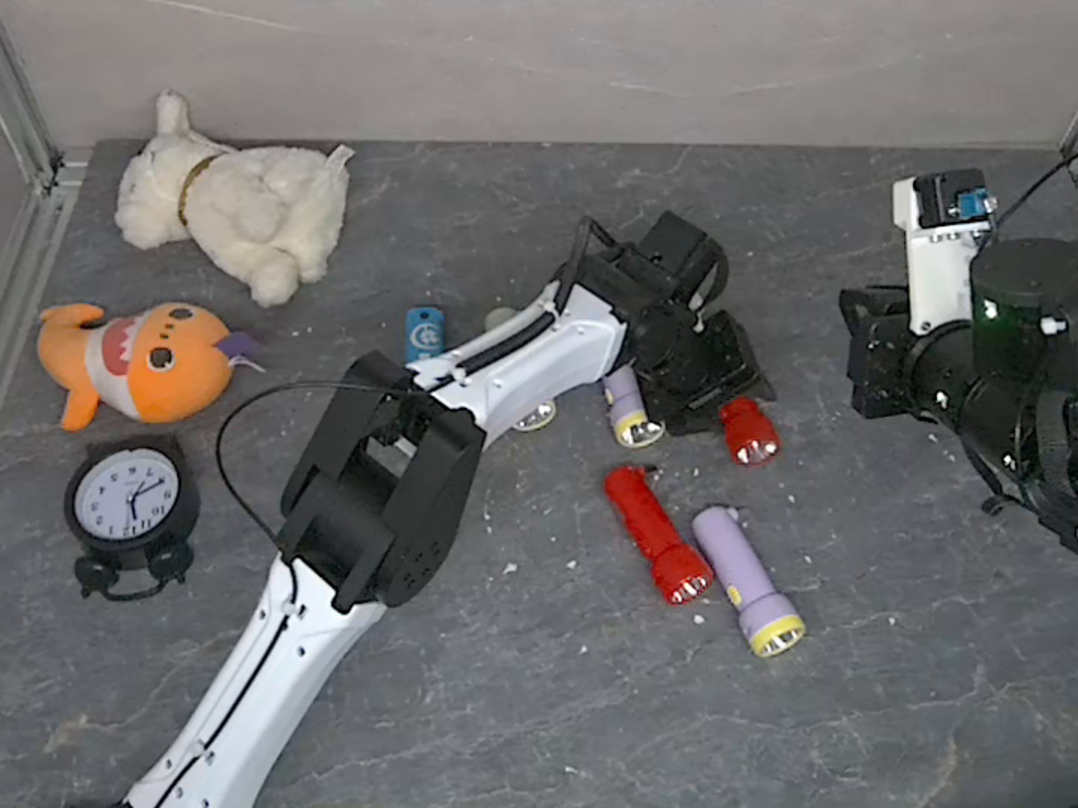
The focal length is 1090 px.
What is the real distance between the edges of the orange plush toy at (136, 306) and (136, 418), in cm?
10.3
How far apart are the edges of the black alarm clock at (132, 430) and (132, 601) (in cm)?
14.3
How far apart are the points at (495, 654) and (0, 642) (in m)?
0.403
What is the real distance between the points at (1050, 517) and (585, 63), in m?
0.763
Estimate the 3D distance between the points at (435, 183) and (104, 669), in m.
0.582
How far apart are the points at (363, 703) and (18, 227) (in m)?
0.701
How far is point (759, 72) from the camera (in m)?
1.194
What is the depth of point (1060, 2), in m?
1.116
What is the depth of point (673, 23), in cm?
113.0
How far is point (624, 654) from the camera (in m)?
0.875
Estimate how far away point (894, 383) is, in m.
0.644
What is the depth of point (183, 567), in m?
0.926
